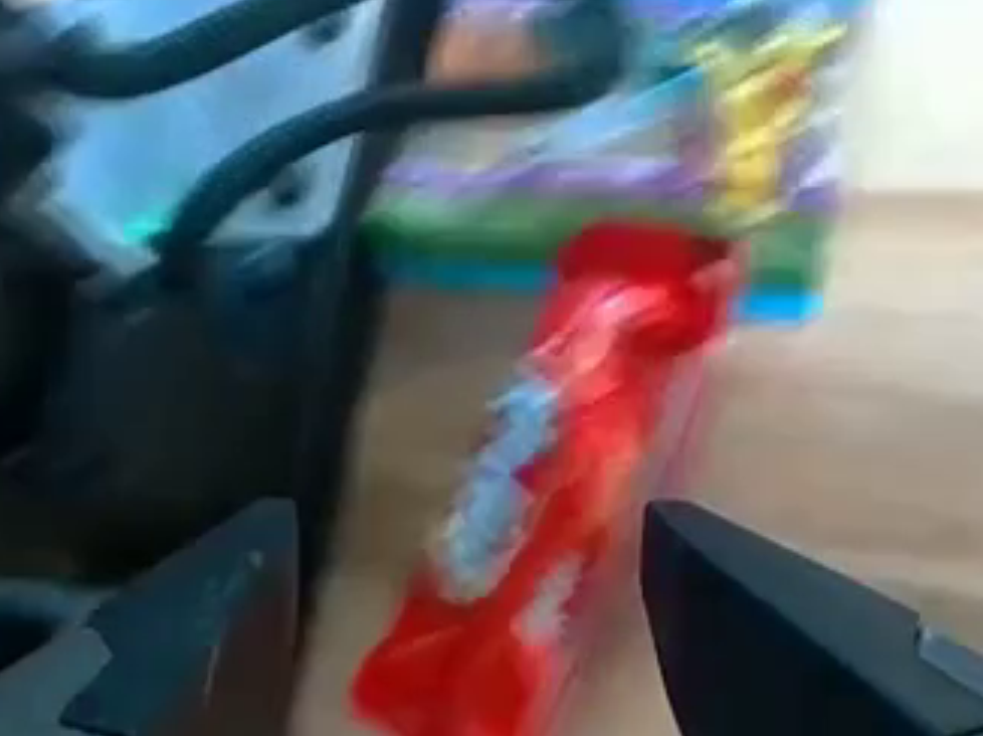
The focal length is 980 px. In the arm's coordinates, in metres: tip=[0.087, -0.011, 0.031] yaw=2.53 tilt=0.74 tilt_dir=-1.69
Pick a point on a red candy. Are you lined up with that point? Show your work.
Red candy: pixel (541, 505)
Going straight down, the gripper lands at: (549, 567)
Error right in the picture ≈ 0.000 m
Error up in the picture ≈ 0.009 m
Picture right, in the arm's axes = (cos(yaw), sin(yaw)) = (cos(2.53), sin(2.53)) = (-0.819, 0.574)
Picture up, in the arm's axes = (-sin(yaw), cos(yaw)) = (-0.574, -0.819)
Move = error right × picture right + error up × picture up = 0.000 × (-0.819, 0.574) + 0.009 × (-0.574, -0.819) = (-0.005, -0.007) m
New position = tip + move = (0.087, -0.011) + (-0.005, -0.007) = (0.082, -0.018) m
Length of the move = √((-0.005)² + (-0.007)²) = 0.009 m
Lined up (within 0.02 m)? 0.009 < 0.02, so yes
